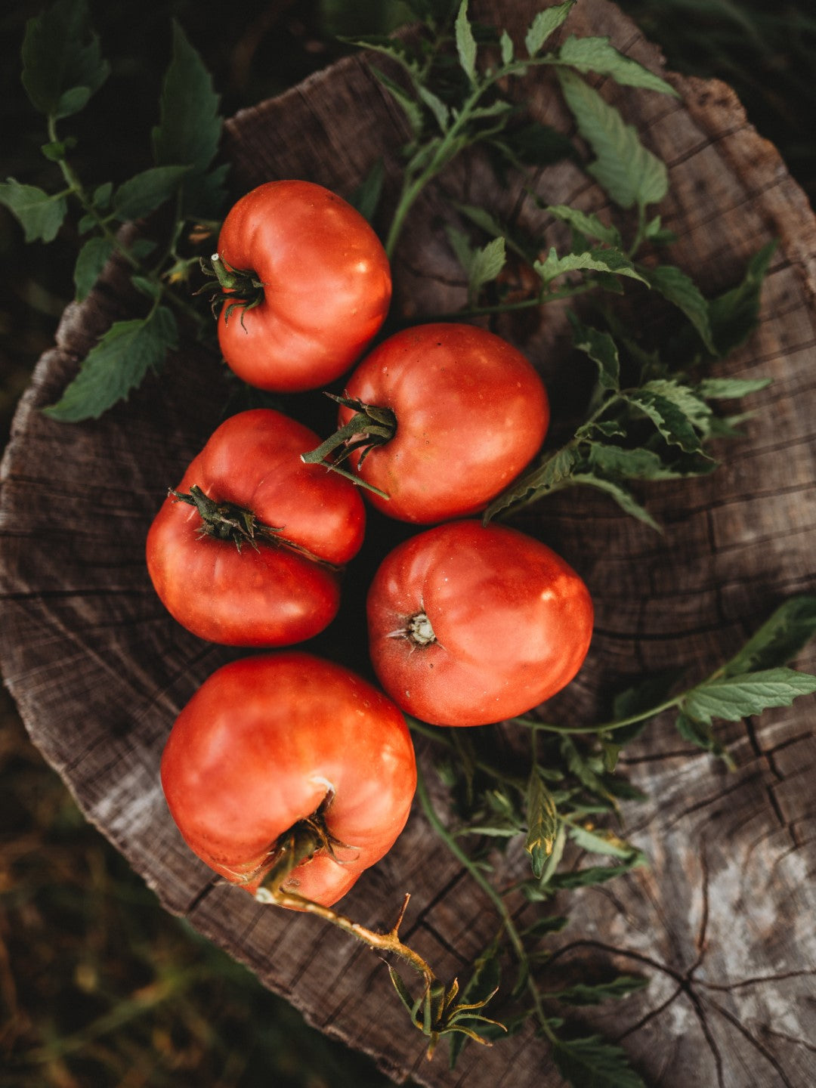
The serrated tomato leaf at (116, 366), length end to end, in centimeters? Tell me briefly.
5.9 cm.
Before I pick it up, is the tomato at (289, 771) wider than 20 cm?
No.
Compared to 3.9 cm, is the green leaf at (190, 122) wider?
No.
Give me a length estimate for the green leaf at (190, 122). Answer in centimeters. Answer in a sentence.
That's around 7.6 cm.
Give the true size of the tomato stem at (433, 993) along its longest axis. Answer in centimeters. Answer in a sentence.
That's around 8.2 cm.
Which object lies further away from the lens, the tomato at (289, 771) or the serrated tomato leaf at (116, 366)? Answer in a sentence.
I think the serrated tomato leaf.
